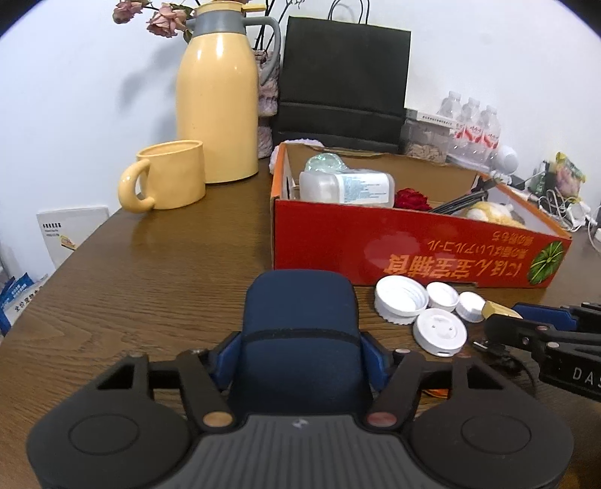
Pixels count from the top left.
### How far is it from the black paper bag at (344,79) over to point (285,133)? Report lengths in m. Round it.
0.16 m

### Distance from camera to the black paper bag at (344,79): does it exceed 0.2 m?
yes

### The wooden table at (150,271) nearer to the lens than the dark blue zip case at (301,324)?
no

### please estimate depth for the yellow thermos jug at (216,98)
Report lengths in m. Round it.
0.33 m

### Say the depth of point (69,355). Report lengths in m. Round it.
0.14 m

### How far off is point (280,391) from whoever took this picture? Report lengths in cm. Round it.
11 cm

